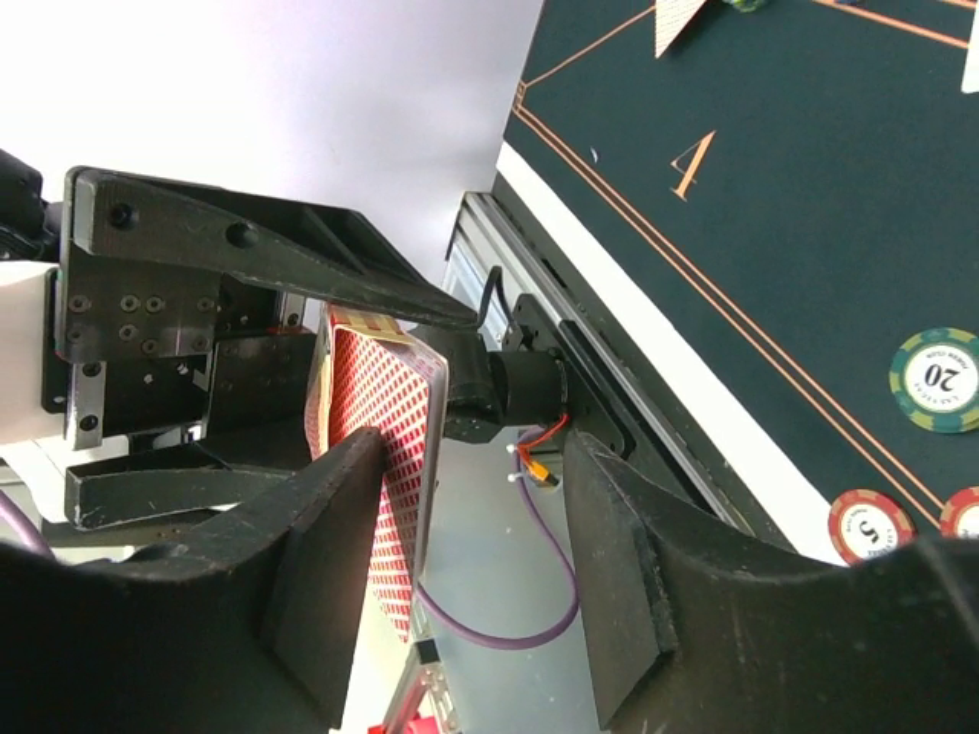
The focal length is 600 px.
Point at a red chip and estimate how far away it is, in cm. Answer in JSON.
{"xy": [872, 526], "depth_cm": 27.3}
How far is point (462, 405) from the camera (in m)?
0.436
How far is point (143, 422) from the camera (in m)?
0.224
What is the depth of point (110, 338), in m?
0.195
